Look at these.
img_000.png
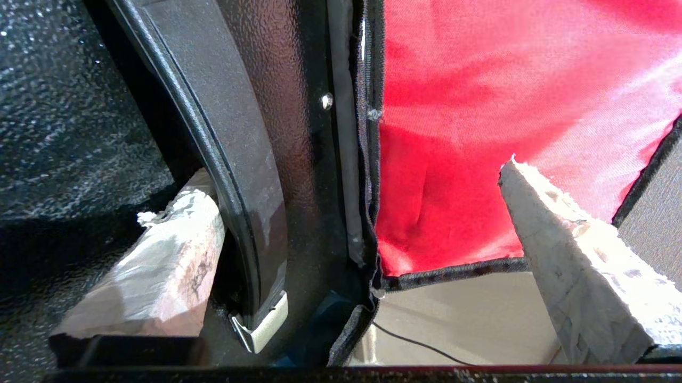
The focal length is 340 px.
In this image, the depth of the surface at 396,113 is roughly 0.201 m.
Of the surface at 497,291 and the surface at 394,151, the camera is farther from the surface at 497,291.
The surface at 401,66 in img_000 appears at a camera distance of 0.184 m.
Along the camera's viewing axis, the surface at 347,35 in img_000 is 0.157 m out.
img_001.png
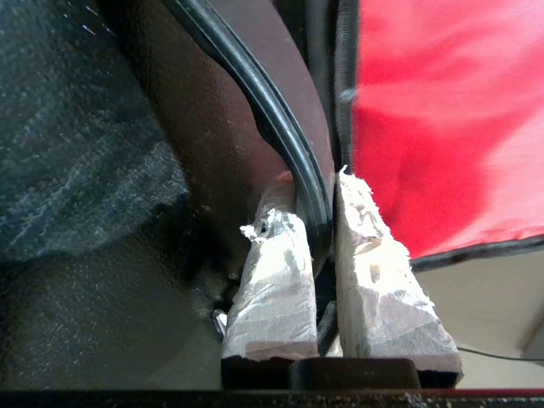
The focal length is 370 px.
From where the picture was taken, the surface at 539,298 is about 0.350 m away.
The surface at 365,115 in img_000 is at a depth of 0.181 m.
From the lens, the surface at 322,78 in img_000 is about 0.164 m away.
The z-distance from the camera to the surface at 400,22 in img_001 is 0.197 m.
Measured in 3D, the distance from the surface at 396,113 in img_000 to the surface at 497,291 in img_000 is 0.295 m.
